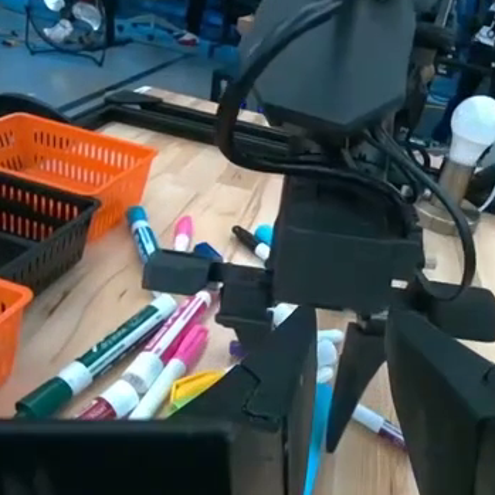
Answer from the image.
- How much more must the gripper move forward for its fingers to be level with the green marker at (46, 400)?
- 0.106 m
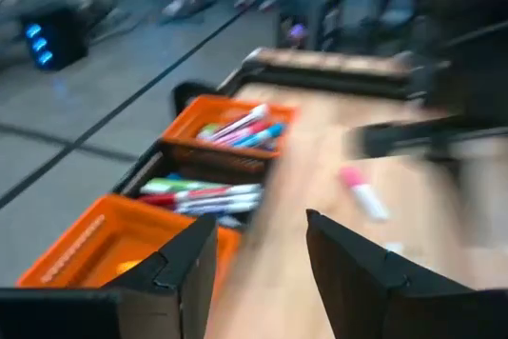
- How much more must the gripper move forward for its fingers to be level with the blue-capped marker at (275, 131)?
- 0.309 m
